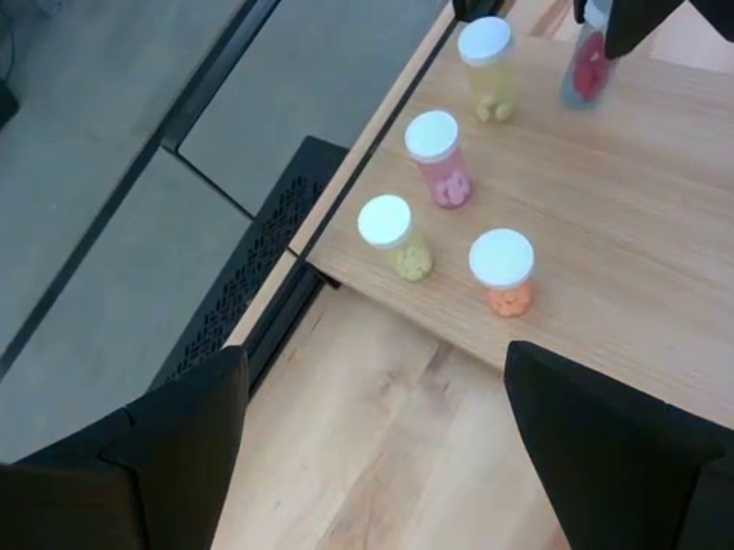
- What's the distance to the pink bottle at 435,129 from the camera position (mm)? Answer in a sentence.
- From where the picture was taken, the pink bottle at 435,129 is about 243 millimeters away.
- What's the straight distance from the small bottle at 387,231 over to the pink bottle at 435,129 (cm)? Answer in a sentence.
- The 3D distance between the small bottle at 387,231 and the pink bottle at 435,129 comes to 5.8 centimeters.
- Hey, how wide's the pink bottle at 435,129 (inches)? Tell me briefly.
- The width of the pink bottle at 435,129 is 0.8 inches.
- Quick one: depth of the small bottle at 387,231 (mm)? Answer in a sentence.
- The range from the camera to the small bottle at 387,231 is 233 millimeters.
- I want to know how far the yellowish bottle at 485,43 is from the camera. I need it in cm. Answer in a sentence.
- Relative to the camera, the yellowish bottle at 485,43 sits at a depth of 24.9 centimeters.
